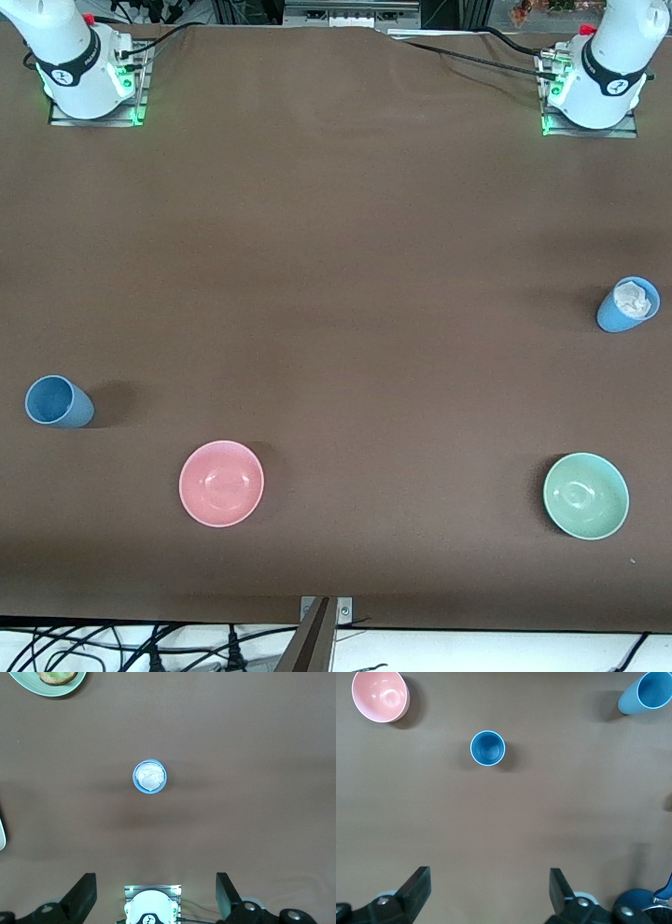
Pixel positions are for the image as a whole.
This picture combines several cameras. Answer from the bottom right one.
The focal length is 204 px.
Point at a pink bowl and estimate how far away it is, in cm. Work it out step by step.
Pixel: (379, 695)
Opposite edges: (353, 697), (409, 697)
Size in pixels = 409 − 353 = 56 px
Physical size ≈ 13.6 cm
Depth = focal length × physical size / size in pixels = 204 × 13.6 / 56 = 49.5 cm
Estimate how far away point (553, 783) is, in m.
0.572
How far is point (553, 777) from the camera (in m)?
0.570
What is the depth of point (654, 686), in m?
0.476
